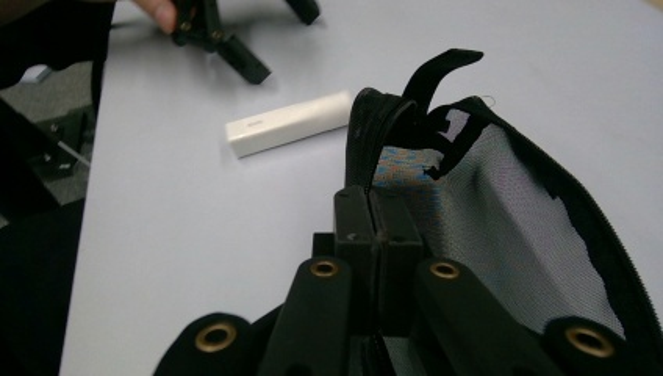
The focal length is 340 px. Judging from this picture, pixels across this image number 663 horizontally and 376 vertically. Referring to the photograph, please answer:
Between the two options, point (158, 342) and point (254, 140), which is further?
point (254, 140)

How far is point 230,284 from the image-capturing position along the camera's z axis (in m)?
0.193

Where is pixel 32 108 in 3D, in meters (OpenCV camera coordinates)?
(-0.977, -0.262, 1.105)

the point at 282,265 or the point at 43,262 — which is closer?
the point at 282,265

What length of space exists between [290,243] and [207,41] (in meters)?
0.158

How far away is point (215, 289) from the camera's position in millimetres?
192

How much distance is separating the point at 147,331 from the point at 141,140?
146 millimetres

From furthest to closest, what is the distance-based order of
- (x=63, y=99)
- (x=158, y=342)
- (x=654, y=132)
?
(x=63, y=99) → (x=654, y=132) → (x=158, y=342)

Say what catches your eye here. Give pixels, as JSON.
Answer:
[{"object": "black mesh pouch", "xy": [499, 227]}]

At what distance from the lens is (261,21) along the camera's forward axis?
33.4cm

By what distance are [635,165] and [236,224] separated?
10.00 inches

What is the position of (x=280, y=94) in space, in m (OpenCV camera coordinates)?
(-0.040, -0.076, 0.273)

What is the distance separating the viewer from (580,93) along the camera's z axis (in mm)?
248

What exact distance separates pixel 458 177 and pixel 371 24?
19.2 centimetres

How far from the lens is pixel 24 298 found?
10.04 inches

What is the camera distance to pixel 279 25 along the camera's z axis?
327 mm

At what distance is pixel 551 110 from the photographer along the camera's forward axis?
242 mm

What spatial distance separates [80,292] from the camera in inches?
7.76
